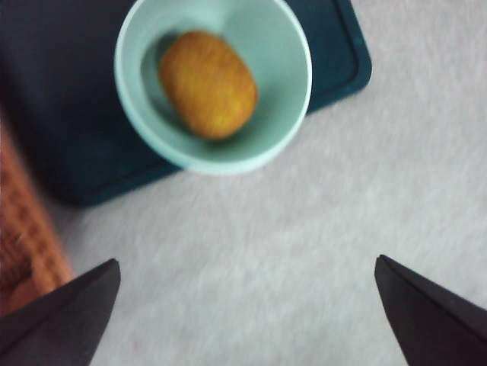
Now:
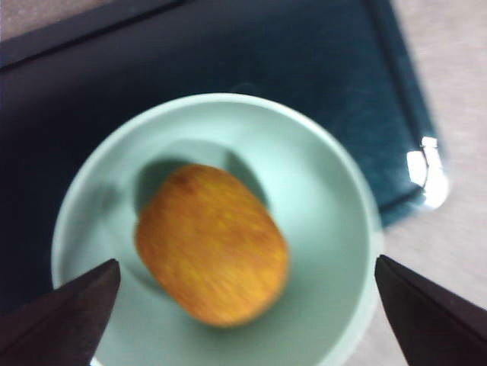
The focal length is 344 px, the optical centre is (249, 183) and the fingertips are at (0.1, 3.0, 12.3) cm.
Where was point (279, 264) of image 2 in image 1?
[251, 93]
